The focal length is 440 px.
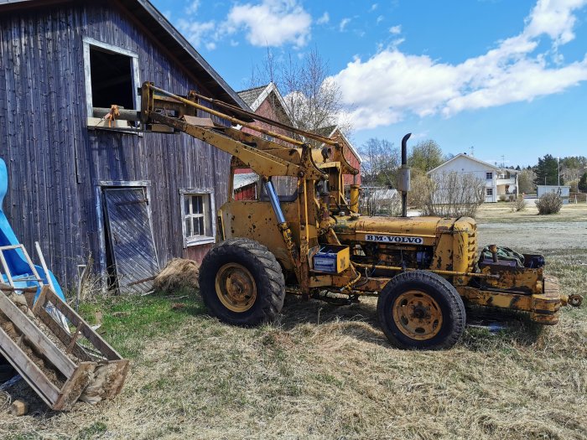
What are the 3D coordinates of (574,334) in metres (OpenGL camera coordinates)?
(3.20, -1.31, -5.00)

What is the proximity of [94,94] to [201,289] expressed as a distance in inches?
304

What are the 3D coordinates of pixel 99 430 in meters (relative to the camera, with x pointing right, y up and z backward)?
(-1.53, -1.66, -3.46)

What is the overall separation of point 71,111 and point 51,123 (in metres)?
0.41

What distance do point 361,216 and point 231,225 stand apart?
1.92 meters

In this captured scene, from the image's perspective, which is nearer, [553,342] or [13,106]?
[553,342]

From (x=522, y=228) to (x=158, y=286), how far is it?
17184mm

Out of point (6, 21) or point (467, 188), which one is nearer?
point (6, 21)

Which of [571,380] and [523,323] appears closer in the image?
[571,380]

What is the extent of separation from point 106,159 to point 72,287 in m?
2.34

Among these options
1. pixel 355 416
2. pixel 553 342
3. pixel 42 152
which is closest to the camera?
pixel 355 416

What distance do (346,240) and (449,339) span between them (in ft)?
6.01

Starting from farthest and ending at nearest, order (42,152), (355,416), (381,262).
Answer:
(42,152) → (381,262) → (355,416)

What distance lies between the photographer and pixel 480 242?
14.5 m

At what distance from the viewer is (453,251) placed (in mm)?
5250

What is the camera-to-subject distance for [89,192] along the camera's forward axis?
766 centimetres

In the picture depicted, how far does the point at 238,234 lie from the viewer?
6.46 m

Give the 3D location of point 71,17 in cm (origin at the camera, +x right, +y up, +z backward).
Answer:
(-380, 347, -750)

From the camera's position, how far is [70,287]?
7.43 metres

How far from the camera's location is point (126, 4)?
27.2ft

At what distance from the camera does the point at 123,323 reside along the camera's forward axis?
6254 millimetres

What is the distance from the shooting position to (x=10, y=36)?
22.1 ft

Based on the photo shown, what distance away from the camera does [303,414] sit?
11.9 ft
